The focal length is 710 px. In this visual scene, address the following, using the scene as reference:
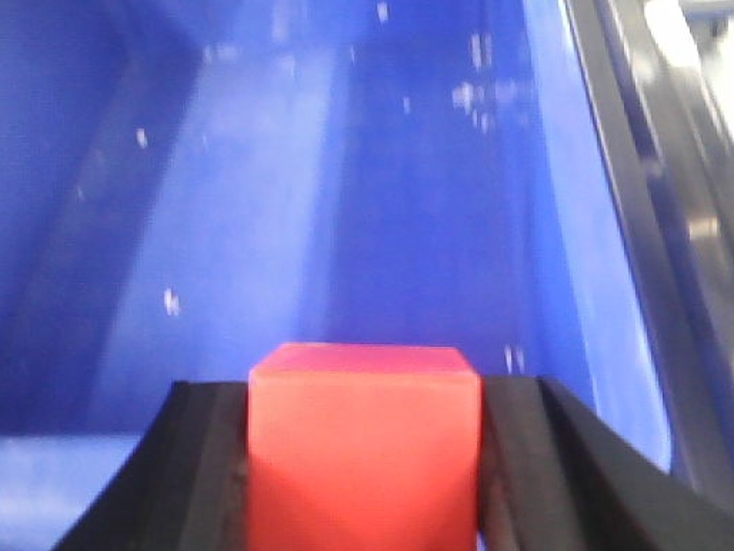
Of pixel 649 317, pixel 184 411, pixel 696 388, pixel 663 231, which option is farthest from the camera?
pixel 663 231

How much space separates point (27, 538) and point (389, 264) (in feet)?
0.908

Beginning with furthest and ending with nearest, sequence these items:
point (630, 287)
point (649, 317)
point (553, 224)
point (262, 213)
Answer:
point (262, 213) > point (649, 317) > point (553, 224) > point (630, 287)

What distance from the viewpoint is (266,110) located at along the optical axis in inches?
21.73

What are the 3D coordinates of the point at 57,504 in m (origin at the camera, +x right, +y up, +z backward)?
(-0.083, -0.061, -0.194)

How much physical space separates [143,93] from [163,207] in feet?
0.456

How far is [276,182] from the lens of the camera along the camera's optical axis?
1.646 ft

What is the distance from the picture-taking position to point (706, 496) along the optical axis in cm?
34.0

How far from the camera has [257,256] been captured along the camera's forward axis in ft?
1.510

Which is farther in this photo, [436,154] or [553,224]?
[436,154]

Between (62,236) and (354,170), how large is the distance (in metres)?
0.208

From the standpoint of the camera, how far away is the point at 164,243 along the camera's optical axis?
0.476 metres

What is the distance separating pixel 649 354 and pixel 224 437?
0.468 feet

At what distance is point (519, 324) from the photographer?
40.2cm

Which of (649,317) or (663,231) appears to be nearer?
(649,317)

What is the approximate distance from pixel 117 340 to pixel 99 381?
2.8 centimetres

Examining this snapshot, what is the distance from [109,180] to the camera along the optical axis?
52.0cm

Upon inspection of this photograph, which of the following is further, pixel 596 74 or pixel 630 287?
pixel 596 74

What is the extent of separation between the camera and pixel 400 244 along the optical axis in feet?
1.483

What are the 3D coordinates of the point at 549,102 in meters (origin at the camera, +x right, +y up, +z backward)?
(0.070, 0.067, -0.269)

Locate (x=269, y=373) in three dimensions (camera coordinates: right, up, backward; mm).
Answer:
(-14, -14, -99)

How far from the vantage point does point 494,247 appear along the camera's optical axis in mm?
441

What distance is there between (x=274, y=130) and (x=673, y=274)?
0.298m
